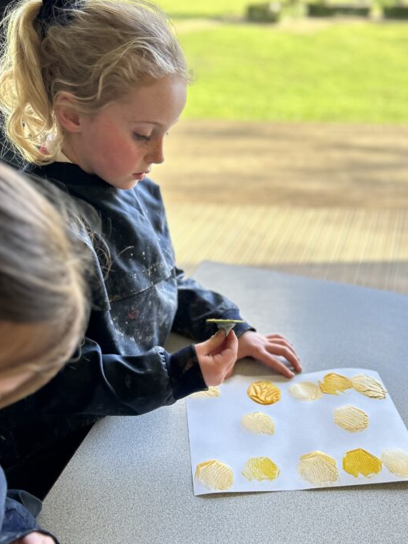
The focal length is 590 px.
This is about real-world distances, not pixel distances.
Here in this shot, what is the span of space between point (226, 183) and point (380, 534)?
116 inches

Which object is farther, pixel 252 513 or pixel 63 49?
pixel 63 49

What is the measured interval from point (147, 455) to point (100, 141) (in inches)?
16.0

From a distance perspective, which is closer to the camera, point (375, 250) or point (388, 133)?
point (375, 250)

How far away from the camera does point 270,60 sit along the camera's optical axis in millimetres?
6011

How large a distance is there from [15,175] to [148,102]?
0.39m

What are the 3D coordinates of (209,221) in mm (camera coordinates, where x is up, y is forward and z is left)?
(238, 2802, -26)

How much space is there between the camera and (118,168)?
79cm

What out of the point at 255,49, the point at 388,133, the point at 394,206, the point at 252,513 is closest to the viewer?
the point at 252,513

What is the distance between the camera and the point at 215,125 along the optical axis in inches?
183

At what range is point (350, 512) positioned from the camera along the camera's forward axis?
64 cm

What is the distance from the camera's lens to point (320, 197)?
3.30m

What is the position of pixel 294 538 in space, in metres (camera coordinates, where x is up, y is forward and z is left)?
(-0.27, 0.60, -0.09)

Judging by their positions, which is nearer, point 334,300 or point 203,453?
point 203,453

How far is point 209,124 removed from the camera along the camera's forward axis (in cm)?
465

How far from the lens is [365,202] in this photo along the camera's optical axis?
320 centimetres

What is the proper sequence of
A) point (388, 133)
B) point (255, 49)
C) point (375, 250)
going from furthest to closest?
point (255, 49) > point (388, 133) > point (375, 250)

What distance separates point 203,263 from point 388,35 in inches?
230

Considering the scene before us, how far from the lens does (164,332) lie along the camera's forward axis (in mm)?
918

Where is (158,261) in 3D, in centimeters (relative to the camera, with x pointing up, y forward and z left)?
(2, 90, 7)

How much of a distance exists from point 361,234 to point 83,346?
7.19 feet

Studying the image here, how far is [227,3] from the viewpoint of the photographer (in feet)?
19.7

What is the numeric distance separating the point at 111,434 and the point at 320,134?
4.13 meters
